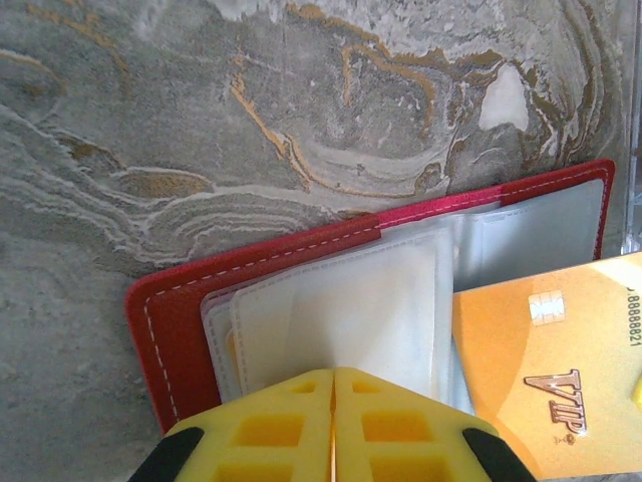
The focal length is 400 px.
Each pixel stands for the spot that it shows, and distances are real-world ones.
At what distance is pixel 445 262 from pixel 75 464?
94mm

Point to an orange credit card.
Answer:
[547, 363]

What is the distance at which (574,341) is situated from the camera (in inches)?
4.41

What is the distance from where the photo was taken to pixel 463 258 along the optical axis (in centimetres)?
10.9

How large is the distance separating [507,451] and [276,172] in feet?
0.21

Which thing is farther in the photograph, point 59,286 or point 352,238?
point 352,238

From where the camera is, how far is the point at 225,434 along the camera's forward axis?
0.06 m

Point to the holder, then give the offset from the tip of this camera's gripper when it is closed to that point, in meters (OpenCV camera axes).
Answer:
(176, 321), offset (-0.031, -0.019, -0.016)

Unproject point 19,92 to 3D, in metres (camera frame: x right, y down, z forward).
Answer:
(-0.046, -0.022, 0.059)

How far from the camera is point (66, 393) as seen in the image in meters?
0.07

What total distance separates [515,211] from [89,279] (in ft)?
0.35

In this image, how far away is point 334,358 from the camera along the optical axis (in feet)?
0.31

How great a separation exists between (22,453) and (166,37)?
3.12 inches

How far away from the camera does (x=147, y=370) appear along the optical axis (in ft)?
0.25

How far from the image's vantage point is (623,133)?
0.15 meters

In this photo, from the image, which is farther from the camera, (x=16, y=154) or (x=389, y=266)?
(x=389, y=266)

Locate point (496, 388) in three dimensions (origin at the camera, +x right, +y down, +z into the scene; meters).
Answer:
(0.052, 0.045, 0.120)

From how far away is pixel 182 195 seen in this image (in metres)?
0.07
